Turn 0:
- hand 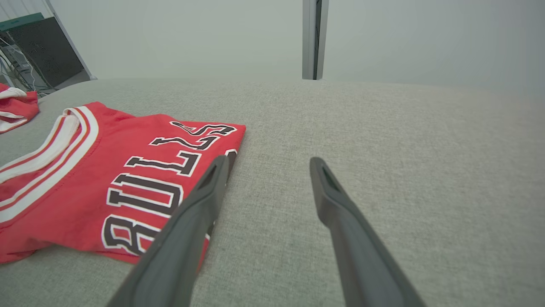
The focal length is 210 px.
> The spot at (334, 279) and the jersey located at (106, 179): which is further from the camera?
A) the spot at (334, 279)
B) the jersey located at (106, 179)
B
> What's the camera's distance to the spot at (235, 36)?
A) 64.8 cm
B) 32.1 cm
A
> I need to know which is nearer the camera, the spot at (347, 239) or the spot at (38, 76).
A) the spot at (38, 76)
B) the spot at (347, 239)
B
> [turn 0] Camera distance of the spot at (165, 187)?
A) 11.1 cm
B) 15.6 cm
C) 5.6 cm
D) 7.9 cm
B
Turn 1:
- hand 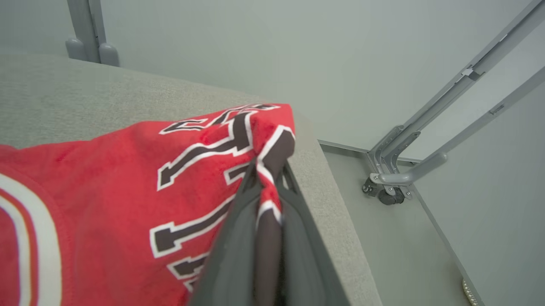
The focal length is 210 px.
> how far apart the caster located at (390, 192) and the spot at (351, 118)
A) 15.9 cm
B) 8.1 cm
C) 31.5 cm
C
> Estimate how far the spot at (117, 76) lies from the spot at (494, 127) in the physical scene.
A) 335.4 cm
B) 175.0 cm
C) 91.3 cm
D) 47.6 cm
C
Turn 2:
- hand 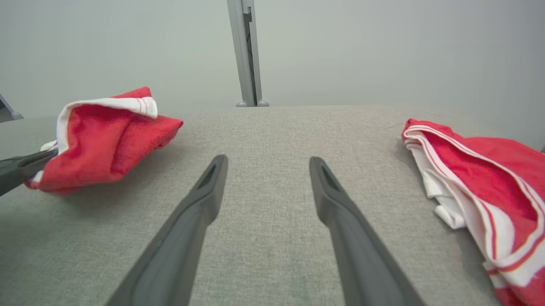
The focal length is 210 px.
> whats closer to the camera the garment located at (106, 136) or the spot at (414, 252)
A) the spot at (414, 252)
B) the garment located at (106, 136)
A
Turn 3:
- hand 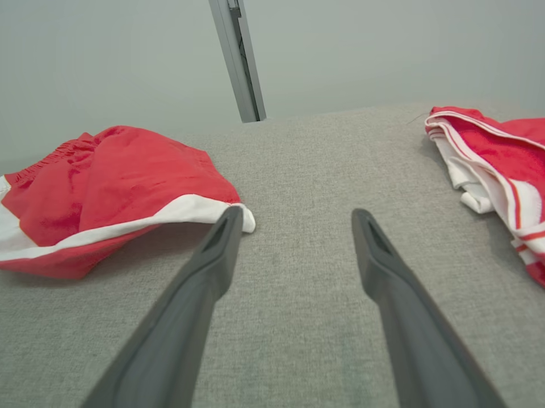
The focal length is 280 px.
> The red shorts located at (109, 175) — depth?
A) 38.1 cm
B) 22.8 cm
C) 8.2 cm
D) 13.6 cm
B
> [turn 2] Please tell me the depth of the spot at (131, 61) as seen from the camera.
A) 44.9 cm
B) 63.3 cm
B
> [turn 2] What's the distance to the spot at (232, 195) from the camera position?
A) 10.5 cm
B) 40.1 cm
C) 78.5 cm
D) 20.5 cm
D
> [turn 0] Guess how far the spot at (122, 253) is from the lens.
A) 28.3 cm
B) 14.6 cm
B
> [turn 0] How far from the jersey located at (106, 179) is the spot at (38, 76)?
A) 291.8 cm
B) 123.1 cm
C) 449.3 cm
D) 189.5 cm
D
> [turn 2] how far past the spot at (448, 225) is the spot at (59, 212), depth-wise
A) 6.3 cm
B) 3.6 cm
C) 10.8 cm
B
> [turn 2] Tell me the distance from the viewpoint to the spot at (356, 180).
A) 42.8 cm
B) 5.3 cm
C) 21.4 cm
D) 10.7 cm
C
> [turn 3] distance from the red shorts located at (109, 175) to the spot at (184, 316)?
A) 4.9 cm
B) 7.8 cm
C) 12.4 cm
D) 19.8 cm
D
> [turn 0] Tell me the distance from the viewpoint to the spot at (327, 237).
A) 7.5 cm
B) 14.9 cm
B
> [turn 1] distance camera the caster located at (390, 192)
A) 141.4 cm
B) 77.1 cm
B
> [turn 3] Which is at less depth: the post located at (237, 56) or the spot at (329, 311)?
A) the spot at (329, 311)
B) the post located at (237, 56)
A
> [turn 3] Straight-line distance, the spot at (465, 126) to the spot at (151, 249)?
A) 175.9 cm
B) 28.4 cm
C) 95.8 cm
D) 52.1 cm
B
